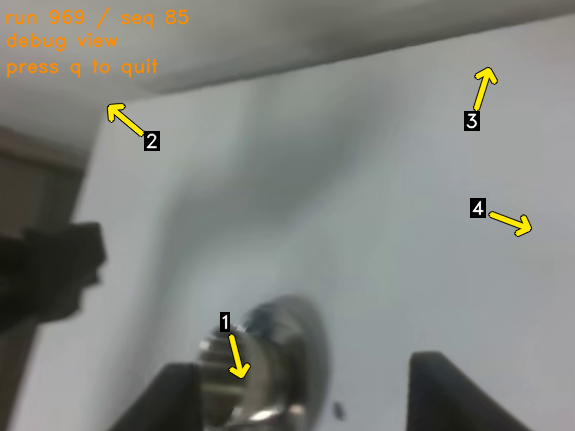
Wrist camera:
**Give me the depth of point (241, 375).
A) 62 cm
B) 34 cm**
B)

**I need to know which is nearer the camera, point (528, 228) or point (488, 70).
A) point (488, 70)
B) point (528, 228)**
B)

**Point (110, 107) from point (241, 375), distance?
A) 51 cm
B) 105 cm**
A)

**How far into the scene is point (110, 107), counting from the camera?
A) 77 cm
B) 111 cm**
A)

